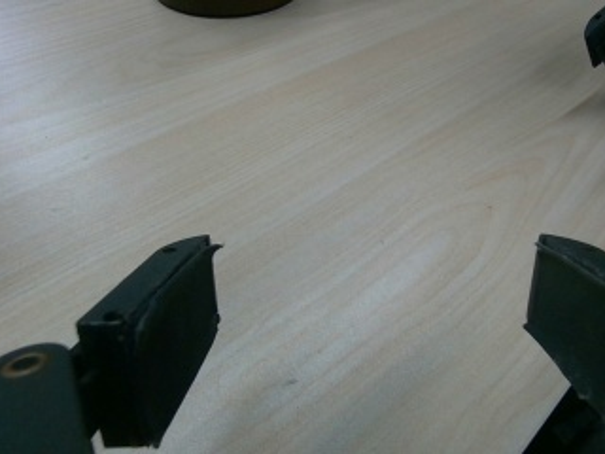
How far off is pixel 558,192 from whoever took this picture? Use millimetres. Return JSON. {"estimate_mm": 172}
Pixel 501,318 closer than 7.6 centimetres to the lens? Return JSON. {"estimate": false}
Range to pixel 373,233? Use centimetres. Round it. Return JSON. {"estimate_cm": 16}
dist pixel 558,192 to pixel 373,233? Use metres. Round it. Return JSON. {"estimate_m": 0.09}
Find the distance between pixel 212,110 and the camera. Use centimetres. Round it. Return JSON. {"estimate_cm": 21}
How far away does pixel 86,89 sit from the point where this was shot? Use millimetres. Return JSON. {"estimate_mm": 224}
